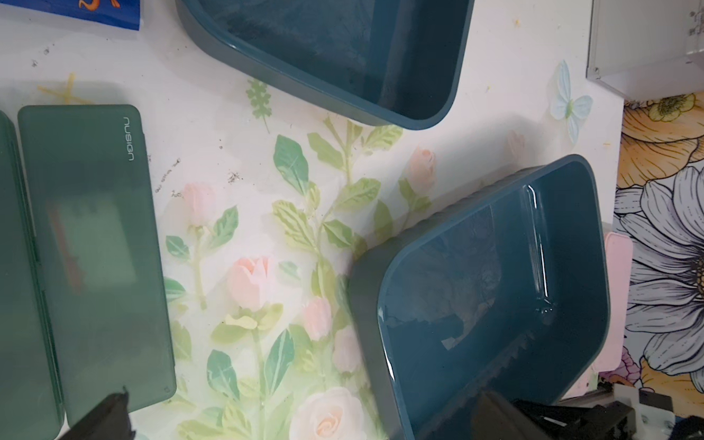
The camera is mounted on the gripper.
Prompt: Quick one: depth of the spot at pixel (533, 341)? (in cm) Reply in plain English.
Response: The camera is separated from the spot at pixel (533, 341) by 51.1 cm.

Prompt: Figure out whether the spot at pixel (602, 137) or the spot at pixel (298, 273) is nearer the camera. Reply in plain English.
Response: In the depth comparison of the spot at pixel (298, 273) and the spot at pixel (602, 137), the closer one is the spot at pixel (298, 273).

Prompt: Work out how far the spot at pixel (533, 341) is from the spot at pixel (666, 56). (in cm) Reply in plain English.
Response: The straight-line distance between the spot at pixel (533, 341) and the spot at pixel (666, 56) is 39.1 cm.

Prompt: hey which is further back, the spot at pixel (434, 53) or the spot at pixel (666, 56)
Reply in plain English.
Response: Comparing the spot at pixel (434, 53) with the spot at pixel (666, 56), the object at greater depth is the spot at pixel (666, 56).

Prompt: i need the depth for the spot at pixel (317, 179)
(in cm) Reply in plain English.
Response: From the lens, the spot at pixel (317, 179) is about 32.8 cm away.

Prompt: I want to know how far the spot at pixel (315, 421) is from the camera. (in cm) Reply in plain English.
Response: The depth of the spot at pixel (315, 421) is 34.1 cm.

